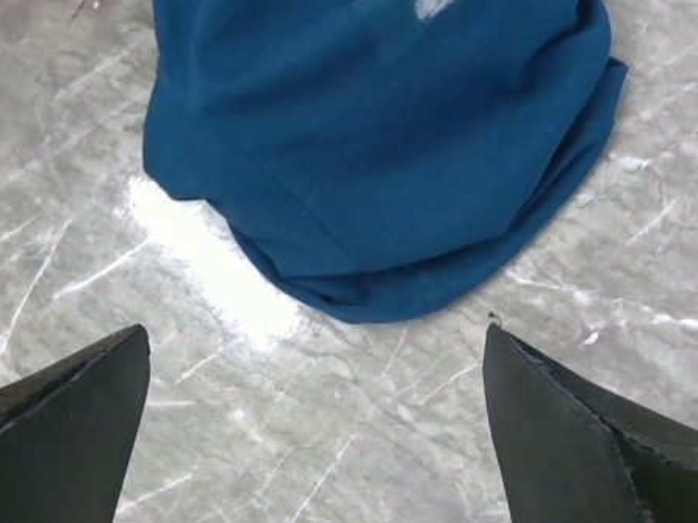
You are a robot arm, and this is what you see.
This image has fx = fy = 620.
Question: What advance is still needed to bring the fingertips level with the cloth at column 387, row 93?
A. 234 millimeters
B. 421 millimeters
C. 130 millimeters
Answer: C. 130 millimeters

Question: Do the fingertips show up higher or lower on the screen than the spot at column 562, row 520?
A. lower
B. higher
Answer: B. higher

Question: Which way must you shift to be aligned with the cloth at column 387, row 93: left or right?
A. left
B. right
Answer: B. right

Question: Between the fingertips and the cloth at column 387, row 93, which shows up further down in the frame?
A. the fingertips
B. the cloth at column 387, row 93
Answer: A. the fingertips

